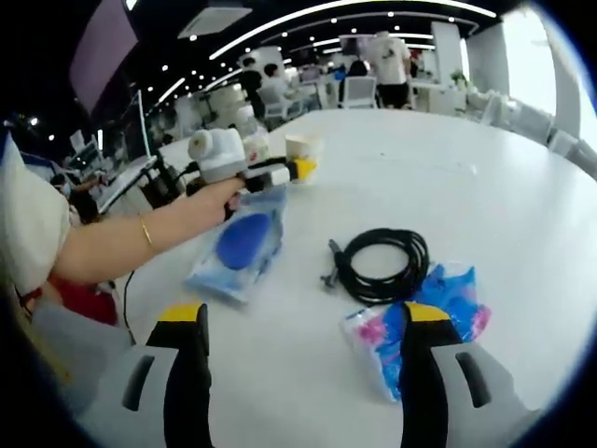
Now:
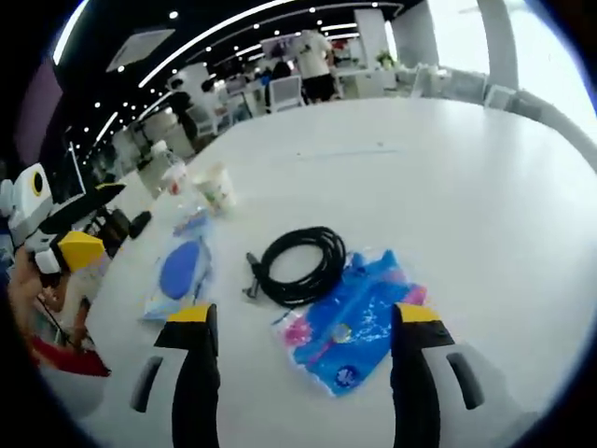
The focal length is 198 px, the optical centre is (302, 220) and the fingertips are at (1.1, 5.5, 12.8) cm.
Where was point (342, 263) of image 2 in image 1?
[425, 272]
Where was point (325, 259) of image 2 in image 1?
[410, 264]
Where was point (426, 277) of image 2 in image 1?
[493, 300]
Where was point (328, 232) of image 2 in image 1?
[418, 239]
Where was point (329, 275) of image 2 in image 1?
[410, 281]
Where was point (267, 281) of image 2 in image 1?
[348, 273]
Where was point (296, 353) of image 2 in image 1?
[367, 353]
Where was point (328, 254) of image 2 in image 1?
[416, 260]
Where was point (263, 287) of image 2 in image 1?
[341, 277]
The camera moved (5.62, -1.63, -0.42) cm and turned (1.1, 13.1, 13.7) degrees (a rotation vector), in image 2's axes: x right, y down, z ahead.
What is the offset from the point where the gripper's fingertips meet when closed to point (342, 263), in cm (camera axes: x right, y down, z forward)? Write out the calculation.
Match in image 1: (425, 272)
Lens distortion: too large to triangulate
Depth ≈ 20.8 cm
Right of the camera ≈ 4.3 cm
Down from the camera ≈ 4.7 cm
From the fingertips = (right, down, depth) - fingertips = (4.3, 4.7, 20.8) - (1.1, 5.5, 12.8) = (3.2, -0.8, 8.0) cm
Between the fingers? no
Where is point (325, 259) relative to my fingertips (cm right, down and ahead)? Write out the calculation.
Match in image 1: (410, 264)
Lens distortion: too large to triangulate
Depth ≈ 21.8 cm
Right of the camera = (x - centre x) × depth / focal length = (325 - 302) × 21.8 / 198 = 2.5 cm
Down from the camera = (y - centre y) × depth / focal length = (259 - 220) × 21.8 / 198 = 4.3 cm
From the fingertips = (right, down, depth) - fingertips = (2.5, 4.3, 21.8) - (1.1, 5.5, 12.8) = (1.4, -1.2, 9.0) cm
Between the fingers? no
